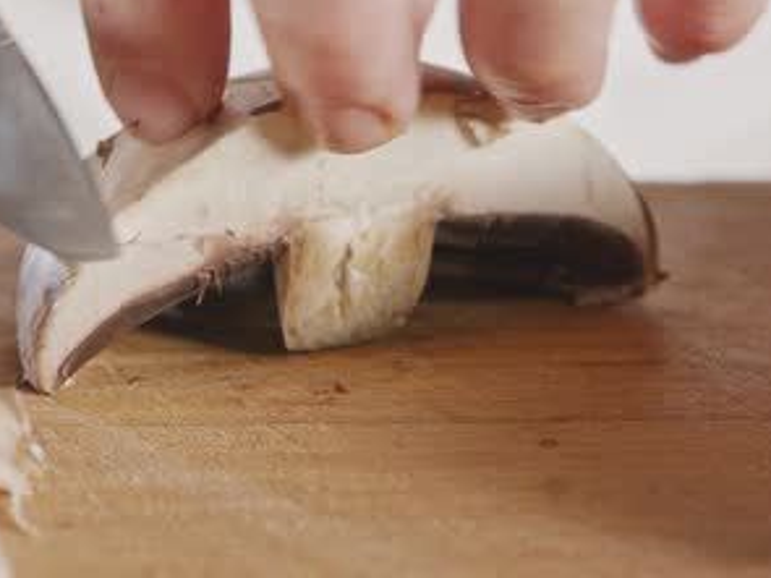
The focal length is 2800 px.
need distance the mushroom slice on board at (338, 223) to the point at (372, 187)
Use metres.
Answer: 0.006 metres
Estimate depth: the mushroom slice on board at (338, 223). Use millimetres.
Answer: 299 millimetres
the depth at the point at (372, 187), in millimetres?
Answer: 300 millimetres
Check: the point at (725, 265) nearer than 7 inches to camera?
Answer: No
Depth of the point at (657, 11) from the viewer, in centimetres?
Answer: 29.5 centimetres
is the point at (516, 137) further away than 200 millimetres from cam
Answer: Yes
